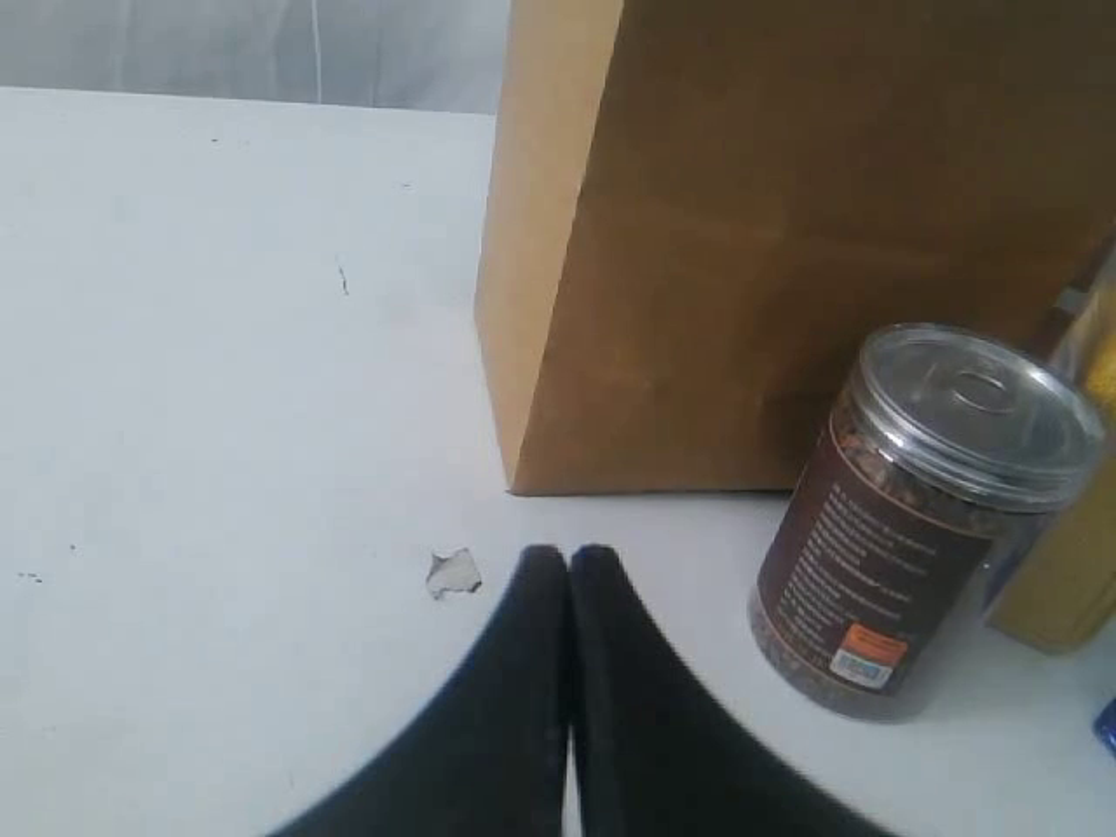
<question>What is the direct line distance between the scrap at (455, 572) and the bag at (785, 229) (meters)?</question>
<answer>Roughly 0.173 meters in a straight line.</answer>
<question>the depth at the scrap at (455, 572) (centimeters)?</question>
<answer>It's 32.5 centimeters away.</answer>
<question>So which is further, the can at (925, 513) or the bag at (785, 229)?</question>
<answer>The bag is further.</answer>
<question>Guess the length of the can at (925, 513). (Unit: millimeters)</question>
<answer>My estimate is 137 millimeters.</answer>
